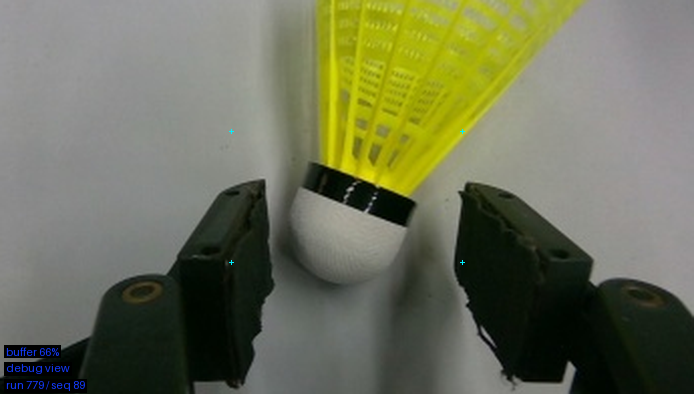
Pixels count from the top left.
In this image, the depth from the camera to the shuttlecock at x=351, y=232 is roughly 8.8 centimetres.
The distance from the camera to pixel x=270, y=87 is 12.3 centimetres.
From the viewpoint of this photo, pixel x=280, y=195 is 11.4 centimetres away.
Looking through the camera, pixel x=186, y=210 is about 11.1 centimetres away.
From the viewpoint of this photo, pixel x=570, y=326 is 6.8 centimetres away.
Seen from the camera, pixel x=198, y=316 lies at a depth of 6.5 centimetres.
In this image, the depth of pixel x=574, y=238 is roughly 11.8 centimetres.
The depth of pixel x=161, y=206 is 11.1 centimetres.
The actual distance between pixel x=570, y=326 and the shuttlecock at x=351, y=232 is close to 4.1 centimetres.
